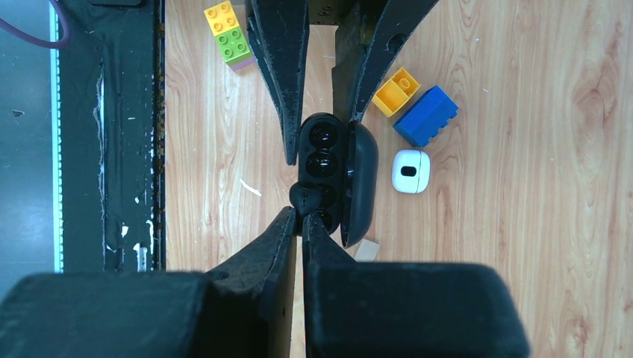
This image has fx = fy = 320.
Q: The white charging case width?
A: 0.045 metres.
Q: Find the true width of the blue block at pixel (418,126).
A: 0.044 metres.
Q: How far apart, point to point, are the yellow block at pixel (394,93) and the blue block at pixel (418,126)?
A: 0.050 metres.
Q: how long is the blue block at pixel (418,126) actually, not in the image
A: 0.068 metres.
